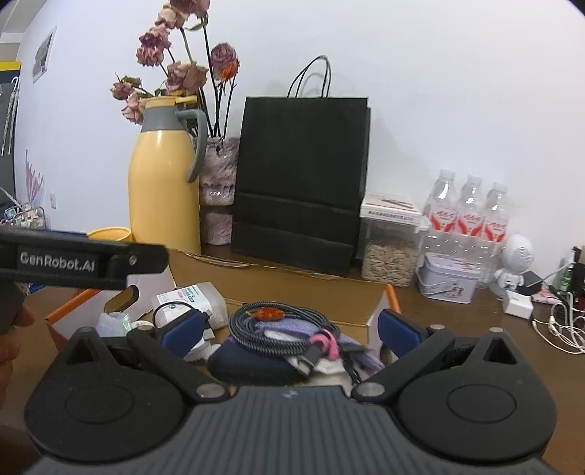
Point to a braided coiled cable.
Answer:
[278, 329]

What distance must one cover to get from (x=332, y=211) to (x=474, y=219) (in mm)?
285

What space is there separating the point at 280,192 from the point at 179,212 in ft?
0.628

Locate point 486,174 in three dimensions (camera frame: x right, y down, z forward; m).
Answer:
(0.408, -0.147, 0.452)

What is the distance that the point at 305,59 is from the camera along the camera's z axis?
1.681 ft

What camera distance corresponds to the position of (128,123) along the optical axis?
74.3cm

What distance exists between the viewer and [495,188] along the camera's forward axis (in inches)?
17.01

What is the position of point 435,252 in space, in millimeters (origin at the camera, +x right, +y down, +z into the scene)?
(284, 15, 488)

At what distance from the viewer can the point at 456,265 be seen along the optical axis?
423mm

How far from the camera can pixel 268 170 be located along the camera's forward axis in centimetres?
51.0

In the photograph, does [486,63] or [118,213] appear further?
[118,213]

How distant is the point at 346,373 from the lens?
192 millimetres

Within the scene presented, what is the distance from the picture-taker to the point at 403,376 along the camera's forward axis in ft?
0.199

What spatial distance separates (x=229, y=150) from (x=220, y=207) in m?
0.124

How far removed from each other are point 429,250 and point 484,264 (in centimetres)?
13.5

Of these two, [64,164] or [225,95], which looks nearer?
[225,95]

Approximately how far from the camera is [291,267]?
52.9cm
